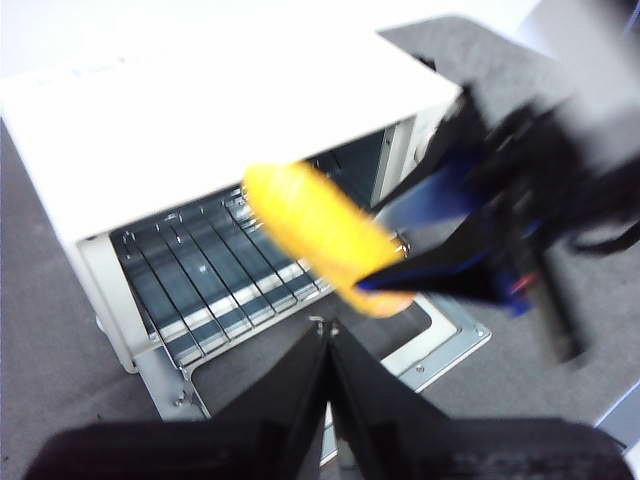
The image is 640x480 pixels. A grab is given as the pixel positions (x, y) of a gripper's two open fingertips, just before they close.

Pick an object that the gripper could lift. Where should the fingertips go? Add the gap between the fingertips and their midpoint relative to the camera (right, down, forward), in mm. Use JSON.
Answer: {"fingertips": [[405, 333], [471, 368]], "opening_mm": 73, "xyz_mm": [113, 113, 467]}

